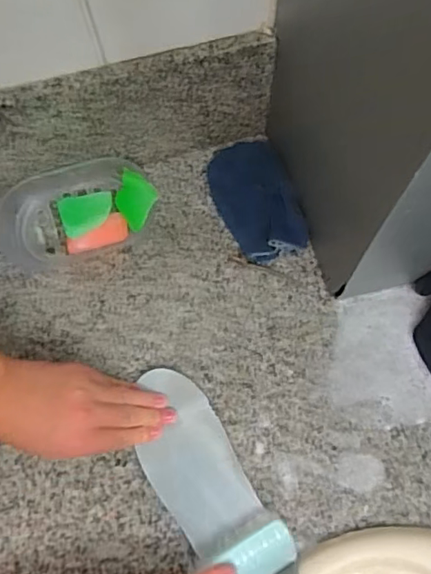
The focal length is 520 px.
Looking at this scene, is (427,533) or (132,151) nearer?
(427,533)

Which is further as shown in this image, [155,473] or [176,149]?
[176,149]

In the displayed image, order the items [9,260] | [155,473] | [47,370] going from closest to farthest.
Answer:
[47,370] → [155,473] → [9,260]

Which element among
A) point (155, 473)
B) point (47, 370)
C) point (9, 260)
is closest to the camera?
point (47, 370)

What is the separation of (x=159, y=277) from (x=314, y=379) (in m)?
0.189

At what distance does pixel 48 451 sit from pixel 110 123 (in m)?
0.306

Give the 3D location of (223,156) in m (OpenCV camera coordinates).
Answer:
(0.010, -0.153, 0.596)

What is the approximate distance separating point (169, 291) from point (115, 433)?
0.151 meters

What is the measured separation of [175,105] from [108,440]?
0.322m

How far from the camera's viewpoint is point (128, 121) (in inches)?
20.34

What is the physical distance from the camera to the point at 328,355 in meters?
0.528

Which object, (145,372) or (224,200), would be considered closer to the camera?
(145,372)

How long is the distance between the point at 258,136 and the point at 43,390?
36.7 centimetres

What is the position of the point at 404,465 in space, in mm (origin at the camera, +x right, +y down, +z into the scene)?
(176, 164, 496)

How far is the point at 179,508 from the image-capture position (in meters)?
0.485

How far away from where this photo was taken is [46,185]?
0.540m

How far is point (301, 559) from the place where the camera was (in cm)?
46.9

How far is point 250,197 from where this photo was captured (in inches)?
22.67

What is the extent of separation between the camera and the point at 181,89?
1.615 feet

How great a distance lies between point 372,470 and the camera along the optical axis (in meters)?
0.495

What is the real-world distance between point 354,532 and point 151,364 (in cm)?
23.6

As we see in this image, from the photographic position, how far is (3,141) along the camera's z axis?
1.611 feet

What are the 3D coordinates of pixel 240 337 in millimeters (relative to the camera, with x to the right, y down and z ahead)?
(25, 50, 534)
